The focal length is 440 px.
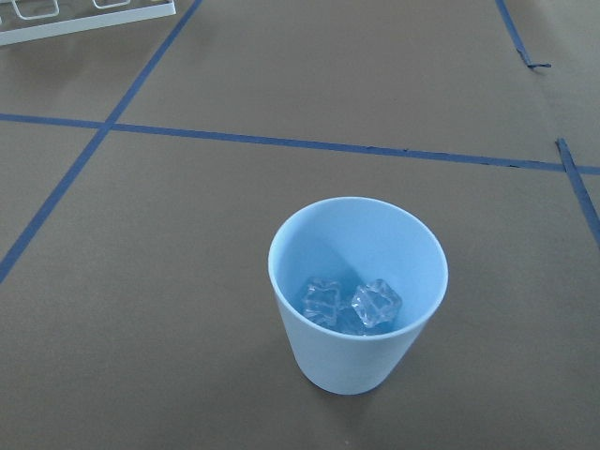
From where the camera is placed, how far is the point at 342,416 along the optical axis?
0.748 ft

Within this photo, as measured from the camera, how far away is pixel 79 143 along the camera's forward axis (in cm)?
38.0

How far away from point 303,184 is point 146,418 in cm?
19.8

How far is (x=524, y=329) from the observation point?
26.2 centimetres

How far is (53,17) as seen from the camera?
53.4 centimetres

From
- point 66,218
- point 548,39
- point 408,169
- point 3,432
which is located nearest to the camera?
point 3,432

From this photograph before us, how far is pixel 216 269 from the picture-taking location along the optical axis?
29.1cm

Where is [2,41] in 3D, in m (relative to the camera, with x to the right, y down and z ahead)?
(-0.342, -0.213, 0.496)

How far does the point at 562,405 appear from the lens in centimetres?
23.2

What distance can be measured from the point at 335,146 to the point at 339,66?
14.0 cm

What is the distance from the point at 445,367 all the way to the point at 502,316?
5.4 centimetres

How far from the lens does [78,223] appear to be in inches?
12.51

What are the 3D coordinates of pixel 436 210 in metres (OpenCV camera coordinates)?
(0.102, -0.013, 0.328)

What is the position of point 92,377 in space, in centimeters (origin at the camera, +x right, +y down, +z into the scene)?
(-11.6, 8.3, 24.2)

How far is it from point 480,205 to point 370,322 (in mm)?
155

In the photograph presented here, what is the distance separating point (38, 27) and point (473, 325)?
21.96 inches

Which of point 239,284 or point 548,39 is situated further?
point 548,39

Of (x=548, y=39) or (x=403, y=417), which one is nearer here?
(x=403, y=417)

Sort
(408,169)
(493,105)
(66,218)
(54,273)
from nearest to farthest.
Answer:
(54,273), (66,218), (408,169), (493,105)

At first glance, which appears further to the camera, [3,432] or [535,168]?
[535,168]

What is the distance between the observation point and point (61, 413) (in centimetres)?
22.8

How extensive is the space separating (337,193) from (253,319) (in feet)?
0.409

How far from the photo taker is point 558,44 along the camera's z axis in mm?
509
